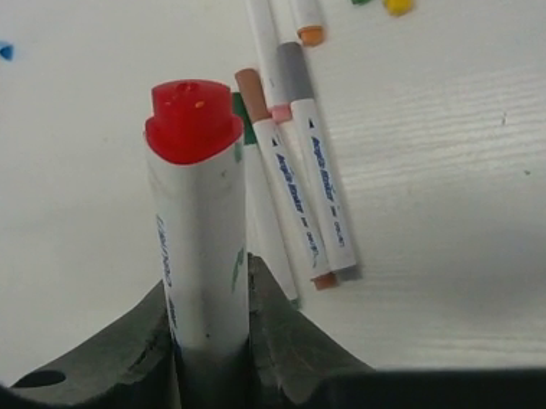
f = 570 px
(1) ok so the spot at pixel [64, 379] and the spot at pixel [25, 18], which one is further away from the camera in this shot
Tell me briefly.
Solution: The spot at pixel [25, 18] sits farther back.
(2) Under 50 cm from the camera, the spot at pixel [425, 346]? Write 1 for yes and 0 for no.
Solution: 1
(3) Range to the spot at pixel [450, 274] (cm)? Tell me briefly.
Solution: Depth: 25 cm.
